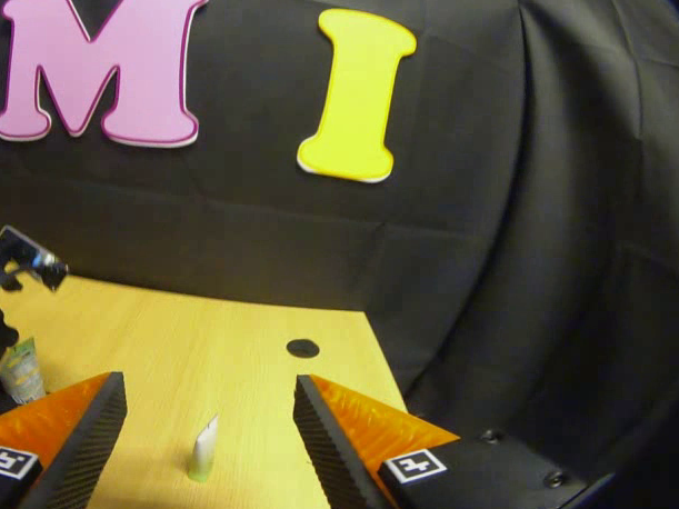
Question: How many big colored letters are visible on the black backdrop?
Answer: Two letters.

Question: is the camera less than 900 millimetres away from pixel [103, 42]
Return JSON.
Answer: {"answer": true}

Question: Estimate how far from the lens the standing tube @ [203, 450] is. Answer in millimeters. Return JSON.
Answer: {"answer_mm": 264}

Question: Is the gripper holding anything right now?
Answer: No, the gripper is open and there is nothing between its fingers.

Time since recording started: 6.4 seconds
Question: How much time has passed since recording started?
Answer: 6.4 seconds have passed since recording started.

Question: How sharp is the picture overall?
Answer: The picture is a little soft and grainy, but the main shapes are clear.

